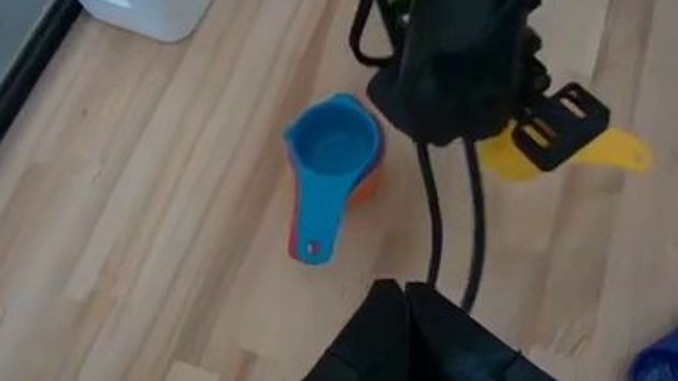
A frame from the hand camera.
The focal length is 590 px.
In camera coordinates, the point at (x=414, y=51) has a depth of 0.293 m.
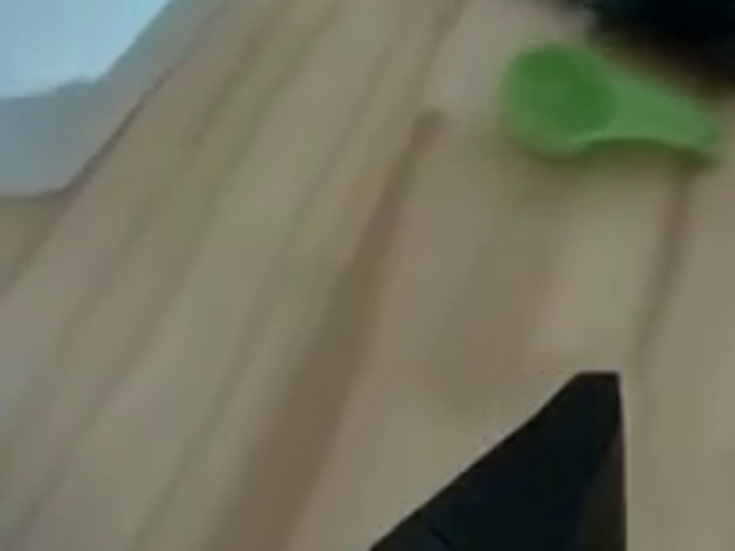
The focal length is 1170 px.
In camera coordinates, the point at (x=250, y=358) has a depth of 0.517 m.
